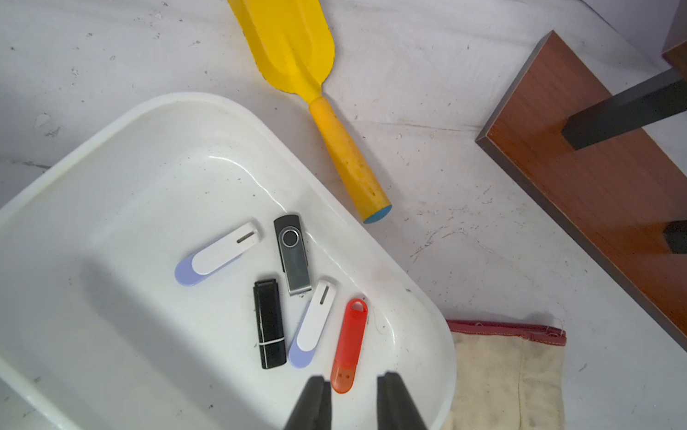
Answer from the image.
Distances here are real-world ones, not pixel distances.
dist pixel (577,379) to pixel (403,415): 0.318 m
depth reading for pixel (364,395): 0.240 m
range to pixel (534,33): 0.333 m
